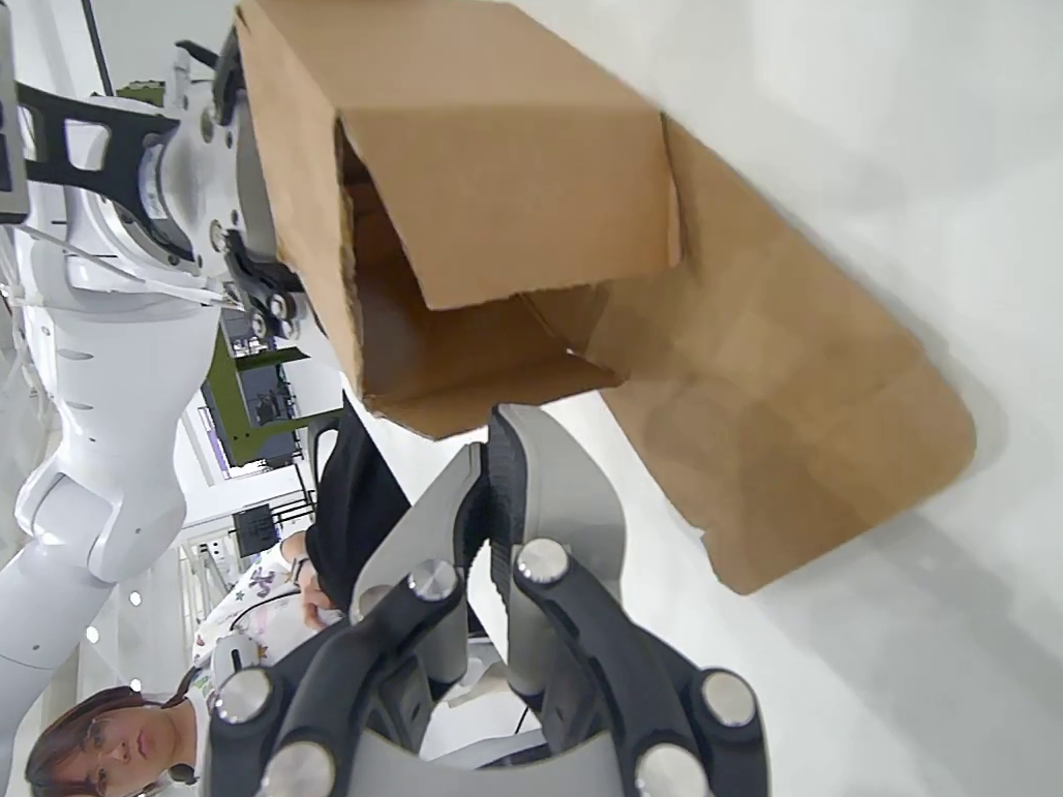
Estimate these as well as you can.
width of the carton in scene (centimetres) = 9.4
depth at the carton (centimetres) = 10.1
